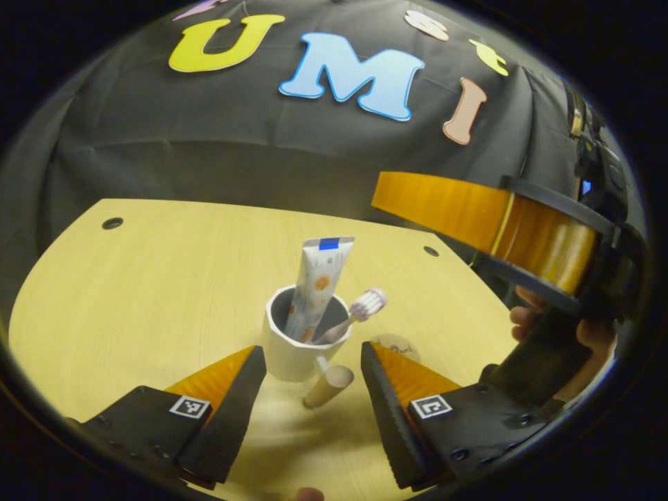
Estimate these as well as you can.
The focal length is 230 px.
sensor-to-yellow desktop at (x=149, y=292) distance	26 centimetres
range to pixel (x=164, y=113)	38 centimetres
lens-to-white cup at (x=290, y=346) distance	18 centimetres
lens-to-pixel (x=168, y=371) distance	18 centimetres
